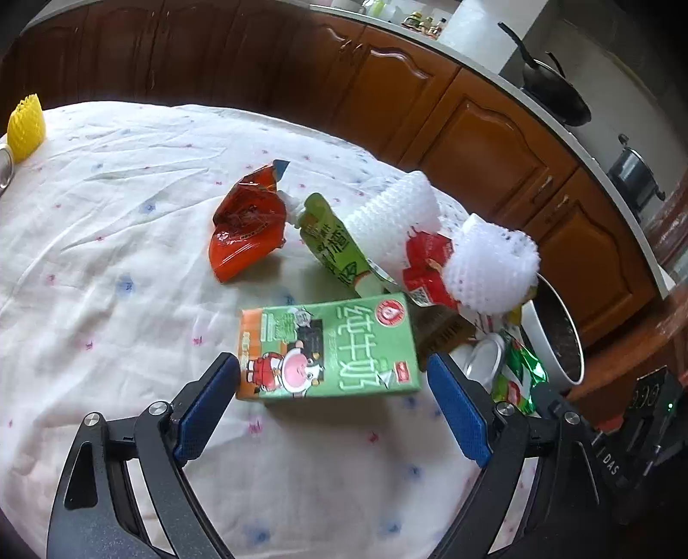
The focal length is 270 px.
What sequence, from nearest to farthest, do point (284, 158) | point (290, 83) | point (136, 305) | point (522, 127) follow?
point (136, 305), point (284, 158), point (522, 127), point (290, 83)

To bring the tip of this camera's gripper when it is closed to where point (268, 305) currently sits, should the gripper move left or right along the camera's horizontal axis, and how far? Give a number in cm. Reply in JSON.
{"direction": "left", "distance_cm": 3.9}

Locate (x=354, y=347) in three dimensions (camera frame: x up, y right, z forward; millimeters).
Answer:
(-27, 10, 110)

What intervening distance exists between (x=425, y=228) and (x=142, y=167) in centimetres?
25.7

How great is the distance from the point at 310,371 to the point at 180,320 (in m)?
0.084

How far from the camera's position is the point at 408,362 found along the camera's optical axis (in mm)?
103

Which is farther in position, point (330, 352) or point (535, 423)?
point (330, 352)

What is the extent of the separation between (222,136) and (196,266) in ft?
0.597

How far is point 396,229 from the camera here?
19.8 cm

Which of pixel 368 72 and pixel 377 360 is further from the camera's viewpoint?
pixel 368 72

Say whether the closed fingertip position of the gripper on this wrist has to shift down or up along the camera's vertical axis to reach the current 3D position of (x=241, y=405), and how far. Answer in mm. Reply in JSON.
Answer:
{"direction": "down", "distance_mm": 29}

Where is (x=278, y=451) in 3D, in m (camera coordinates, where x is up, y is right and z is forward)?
(-0.088, -0.027, 0.116)

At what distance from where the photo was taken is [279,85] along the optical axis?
43.14 inches

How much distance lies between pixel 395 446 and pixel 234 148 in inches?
11.79

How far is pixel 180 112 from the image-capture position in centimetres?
25.2

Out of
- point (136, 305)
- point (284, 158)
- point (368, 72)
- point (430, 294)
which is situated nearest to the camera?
point (136, 305)

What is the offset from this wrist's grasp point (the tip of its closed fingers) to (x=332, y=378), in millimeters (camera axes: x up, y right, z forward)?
(-4, 1, -27)

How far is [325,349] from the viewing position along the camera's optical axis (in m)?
0.111

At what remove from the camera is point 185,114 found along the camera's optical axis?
25.3 centimetres

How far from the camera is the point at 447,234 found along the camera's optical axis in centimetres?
30.3

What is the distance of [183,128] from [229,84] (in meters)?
1.124

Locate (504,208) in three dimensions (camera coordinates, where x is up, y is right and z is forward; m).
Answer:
(0.213, 0.497, 0.624)

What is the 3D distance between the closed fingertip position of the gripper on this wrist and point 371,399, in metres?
0.050

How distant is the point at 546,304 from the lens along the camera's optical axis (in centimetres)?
35.3

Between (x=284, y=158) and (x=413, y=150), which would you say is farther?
(x=413, y=150)

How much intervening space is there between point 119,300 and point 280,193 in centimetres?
12.0

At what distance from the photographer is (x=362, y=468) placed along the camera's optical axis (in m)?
0.123
